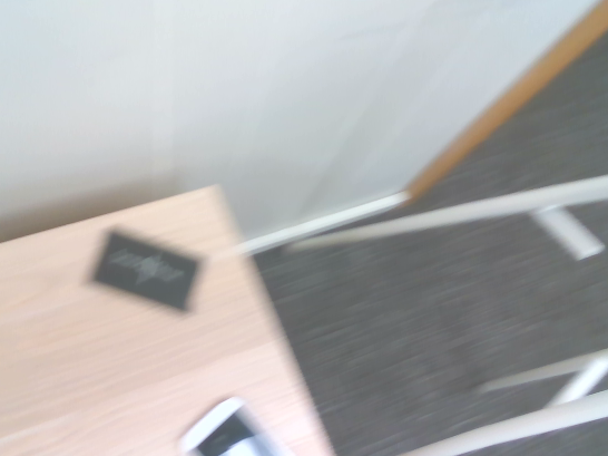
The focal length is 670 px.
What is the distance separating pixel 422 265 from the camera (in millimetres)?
1625

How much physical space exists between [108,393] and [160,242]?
0.151 meters

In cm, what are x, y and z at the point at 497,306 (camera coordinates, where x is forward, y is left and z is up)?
(164.9, -46.9, -19.0)

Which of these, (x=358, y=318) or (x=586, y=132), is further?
(x=586, y=132)

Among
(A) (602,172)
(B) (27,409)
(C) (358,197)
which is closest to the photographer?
(B) (27,409)

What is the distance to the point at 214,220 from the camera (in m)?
0.696

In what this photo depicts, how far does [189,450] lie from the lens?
0.624 m

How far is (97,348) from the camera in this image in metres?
0.629

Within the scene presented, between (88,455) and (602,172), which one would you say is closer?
(88,455)

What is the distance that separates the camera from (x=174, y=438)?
2.043 feet

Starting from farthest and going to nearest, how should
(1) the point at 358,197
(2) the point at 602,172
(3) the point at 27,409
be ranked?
1. (2) the point at 602,172
2. (1) the point at 358,197
3. (3) the point at 27,409

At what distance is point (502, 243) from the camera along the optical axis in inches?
67.21

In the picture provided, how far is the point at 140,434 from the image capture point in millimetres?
619

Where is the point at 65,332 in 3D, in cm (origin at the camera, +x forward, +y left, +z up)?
(62.5, 22.0, -9.7)

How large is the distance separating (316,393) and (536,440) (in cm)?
53.4

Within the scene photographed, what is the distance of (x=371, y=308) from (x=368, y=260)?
0.114m

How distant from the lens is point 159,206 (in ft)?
2.239

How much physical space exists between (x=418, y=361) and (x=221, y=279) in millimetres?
972

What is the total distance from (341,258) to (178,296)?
935 mm

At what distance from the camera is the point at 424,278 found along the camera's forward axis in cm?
161.6

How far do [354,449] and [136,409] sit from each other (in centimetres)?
92.7

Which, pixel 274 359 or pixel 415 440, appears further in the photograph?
pixel 415 440

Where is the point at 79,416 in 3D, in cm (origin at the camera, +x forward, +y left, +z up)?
(61.0, 20.1, -16.9)
